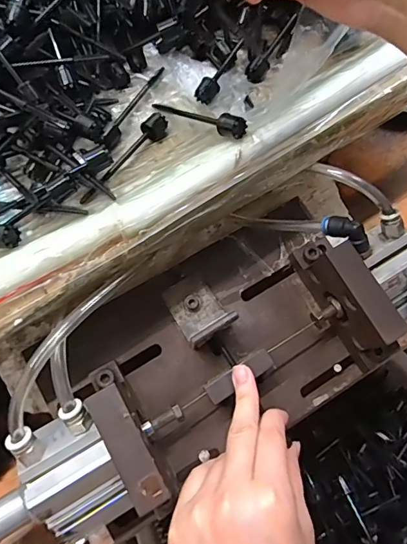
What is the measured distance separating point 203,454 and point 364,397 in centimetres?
26.8

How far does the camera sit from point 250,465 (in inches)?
9.92

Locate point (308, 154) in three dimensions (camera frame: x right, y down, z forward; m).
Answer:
(0.074, -0.083, 0.311)

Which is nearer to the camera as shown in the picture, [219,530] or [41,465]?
[219,530]

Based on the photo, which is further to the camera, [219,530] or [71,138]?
[71,138]

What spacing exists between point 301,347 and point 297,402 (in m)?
0.041

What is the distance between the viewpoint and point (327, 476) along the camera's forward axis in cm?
44.3

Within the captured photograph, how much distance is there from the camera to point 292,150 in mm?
305

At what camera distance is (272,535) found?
225mm

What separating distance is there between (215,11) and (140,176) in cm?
15.9

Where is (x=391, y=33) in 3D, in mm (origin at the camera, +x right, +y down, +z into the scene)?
(100, -127, 229)

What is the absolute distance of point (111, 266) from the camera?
285 millimetres

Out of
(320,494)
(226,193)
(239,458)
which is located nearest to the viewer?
(239,458)

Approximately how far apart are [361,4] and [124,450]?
274mm

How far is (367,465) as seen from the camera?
0.470 m

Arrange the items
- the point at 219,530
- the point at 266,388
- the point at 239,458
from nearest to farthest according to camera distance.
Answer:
the point at 219,530 → the point at 239,458 → the point at 266,388

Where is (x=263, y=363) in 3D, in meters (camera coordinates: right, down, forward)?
(0.042, 0.063, 0.320)

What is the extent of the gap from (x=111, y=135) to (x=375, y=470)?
41.0 cm

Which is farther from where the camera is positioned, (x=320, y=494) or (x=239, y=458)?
(x=320, y=494)

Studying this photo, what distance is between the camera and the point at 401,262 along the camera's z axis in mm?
305

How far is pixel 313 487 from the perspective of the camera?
1.413ft

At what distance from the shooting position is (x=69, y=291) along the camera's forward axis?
0.277m

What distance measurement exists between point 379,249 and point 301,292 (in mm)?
73
